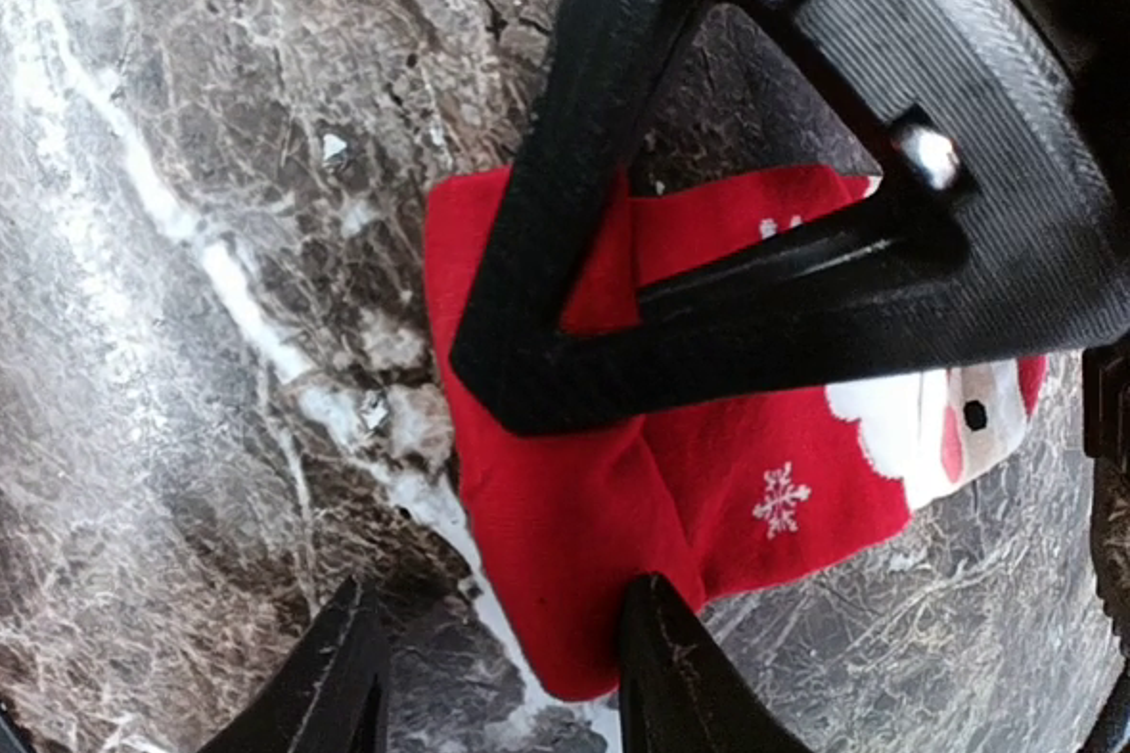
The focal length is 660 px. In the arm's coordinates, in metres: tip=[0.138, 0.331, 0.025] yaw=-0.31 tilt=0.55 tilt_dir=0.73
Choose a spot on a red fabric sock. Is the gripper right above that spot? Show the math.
Red fabric sock: at (728, 497)
Going straight down, the gripper lands at: (500, 638)
Offset right in the picture ≈ 0.044 m
Offset up in the picture ≈ 0.018 m
Picture right, in the arm's axes = (cos(yaw), sin(yaw)) = (cos(-0.31), sin(-0.31)) = (0.952, -0.305)
Picture up, in the arm's axes = (-sin(yaw), cos(yaw)) = (0.305, 0.952)
Move = offset right * picture right + offset up * picture up = 0.044 * (0.952, -0.305) + 0.018 * (0.305, 0.952) = (0.047, 0.004) m
Goal = tip + move = (0.138, 0.331) + (0.047, 0.004) = (0.185, 0.335) m
Length of the move = sqrt(0.047^2 + 0.004^2) = 0.047 m
Lined up (within 0.02 m)? 0.047 >= 0.02, so no
